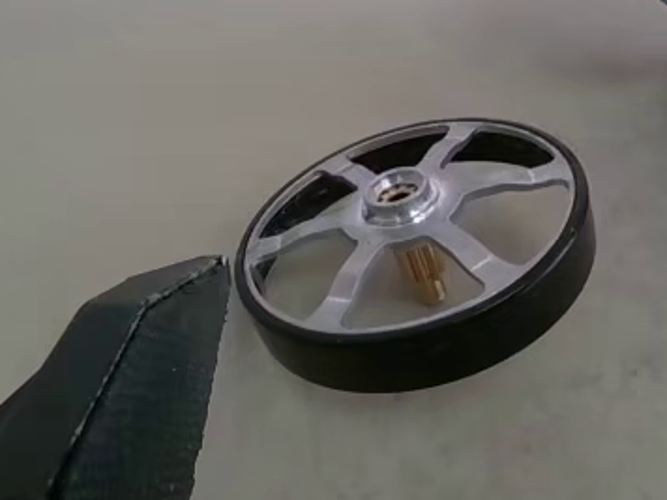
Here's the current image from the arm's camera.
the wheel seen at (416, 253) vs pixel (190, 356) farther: wheel seen at (416, 253)
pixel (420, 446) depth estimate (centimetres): 13.8
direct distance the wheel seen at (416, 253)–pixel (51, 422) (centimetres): 9.4
